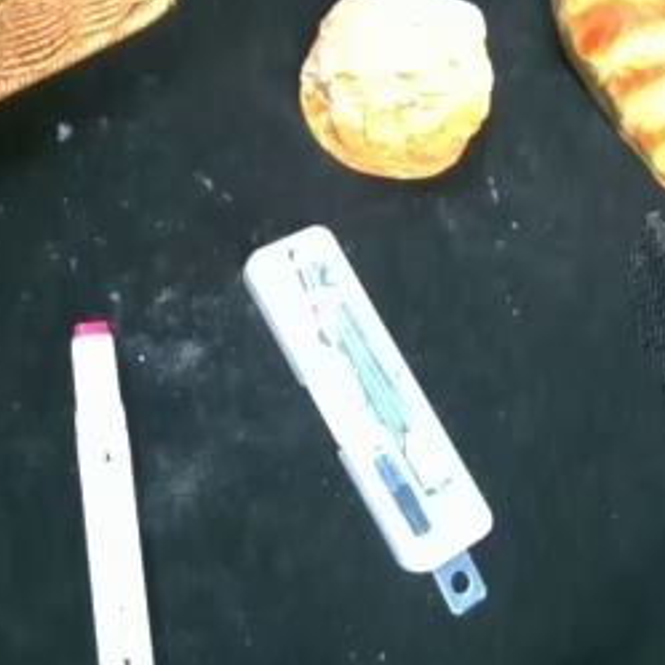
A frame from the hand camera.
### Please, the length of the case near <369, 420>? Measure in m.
around 0.146 metres

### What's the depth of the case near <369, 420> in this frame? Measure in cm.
Roughly 30.2 centimetres from the viewpoint.

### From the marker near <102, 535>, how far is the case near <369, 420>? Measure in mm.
Best guess: 99 millimetres.

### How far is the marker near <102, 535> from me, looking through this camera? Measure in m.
The depth is 0.267 metres.

